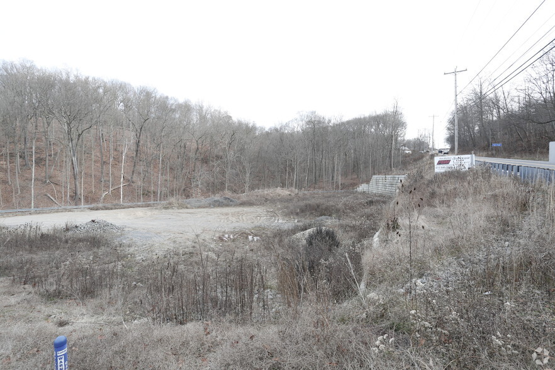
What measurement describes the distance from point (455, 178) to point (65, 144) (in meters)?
39.4

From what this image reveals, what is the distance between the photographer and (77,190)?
27109 mm

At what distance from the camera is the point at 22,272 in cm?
723

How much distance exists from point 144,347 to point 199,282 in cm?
288

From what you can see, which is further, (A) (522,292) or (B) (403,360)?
(A) (522,292)

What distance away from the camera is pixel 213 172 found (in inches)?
2014

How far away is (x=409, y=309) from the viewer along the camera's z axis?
11.2 feet

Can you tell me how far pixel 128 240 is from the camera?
38.7ft

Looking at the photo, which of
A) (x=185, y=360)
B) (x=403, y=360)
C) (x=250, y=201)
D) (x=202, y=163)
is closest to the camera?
(x=403, y=360)

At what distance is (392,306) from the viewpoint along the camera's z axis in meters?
3.77

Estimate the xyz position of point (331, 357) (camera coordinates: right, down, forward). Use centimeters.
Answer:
(52, 167, 277)

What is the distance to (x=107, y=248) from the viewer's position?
10.3m

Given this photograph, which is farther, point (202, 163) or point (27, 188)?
point (202, 163)

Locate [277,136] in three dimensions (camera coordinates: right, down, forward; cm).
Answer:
(-7, -995, 5947)

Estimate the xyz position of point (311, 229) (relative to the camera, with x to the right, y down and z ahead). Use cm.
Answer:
(134, 175, 1120)

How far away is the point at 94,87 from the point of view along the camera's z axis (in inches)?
1296

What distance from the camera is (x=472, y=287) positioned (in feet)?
11.6

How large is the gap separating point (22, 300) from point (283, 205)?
19.9m

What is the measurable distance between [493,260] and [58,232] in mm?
14675

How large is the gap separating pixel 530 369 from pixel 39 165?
49.1m

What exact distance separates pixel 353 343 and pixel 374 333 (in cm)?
49

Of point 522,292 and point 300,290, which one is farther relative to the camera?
point 300,290

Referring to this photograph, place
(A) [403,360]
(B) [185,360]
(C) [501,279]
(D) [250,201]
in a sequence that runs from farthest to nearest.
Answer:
(D) [250,201] > (C) [501,279] > (B) [185,360] > (A) [403,360]
